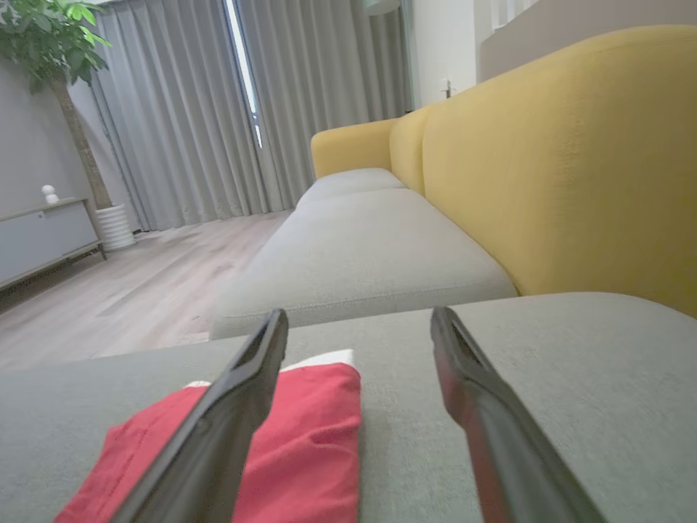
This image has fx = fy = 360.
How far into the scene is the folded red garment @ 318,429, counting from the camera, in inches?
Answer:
Approx. 8.5 in.
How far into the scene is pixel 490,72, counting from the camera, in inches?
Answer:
Approx. 59.8 in.
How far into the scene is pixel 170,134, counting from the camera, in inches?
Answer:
Approx. 138.0 in.
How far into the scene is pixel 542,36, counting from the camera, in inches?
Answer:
Approx. 42.8 in.
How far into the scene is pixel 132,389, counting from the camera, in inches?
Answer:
Approx. 14.3 in.
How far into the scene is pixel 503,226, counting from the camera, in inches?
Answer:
Approx. 27.6 in.
